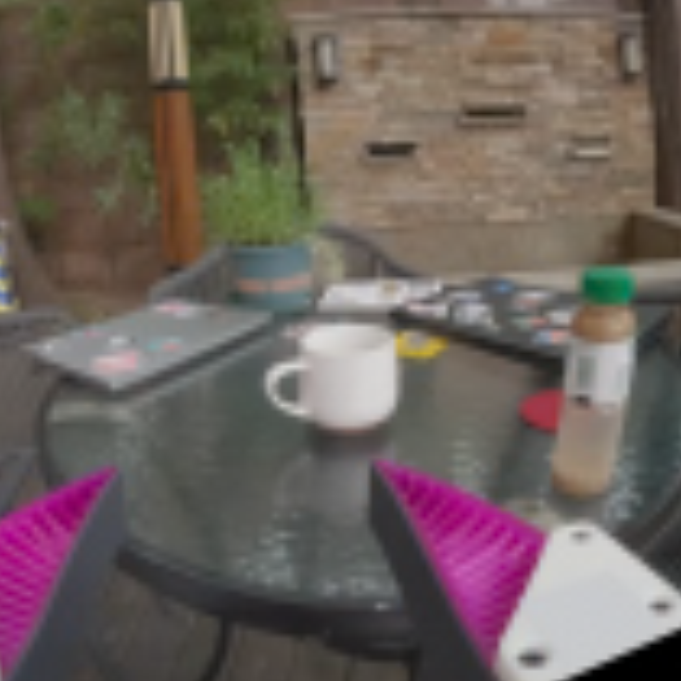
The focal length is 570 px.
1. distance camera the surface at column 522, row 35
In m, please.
Approximately 3.17 m.
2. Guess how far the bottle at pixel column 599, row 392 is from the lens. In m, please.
It's about 0.37 m away.
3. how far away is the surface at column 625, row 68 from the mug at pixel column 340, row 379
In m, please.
roughly 3.80 m
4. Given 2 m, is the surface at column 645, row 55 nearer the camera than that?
No.
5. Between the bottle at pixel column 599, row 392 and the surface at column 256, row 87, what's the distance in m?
Roughly 2.98 m in a straight line.
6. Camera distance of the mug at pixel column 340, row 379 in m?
Around 0.51 m.
